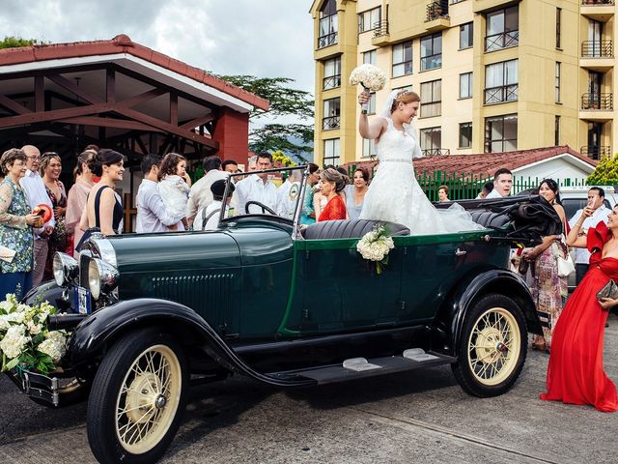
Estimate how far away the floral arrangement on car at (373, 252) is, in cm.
500.4
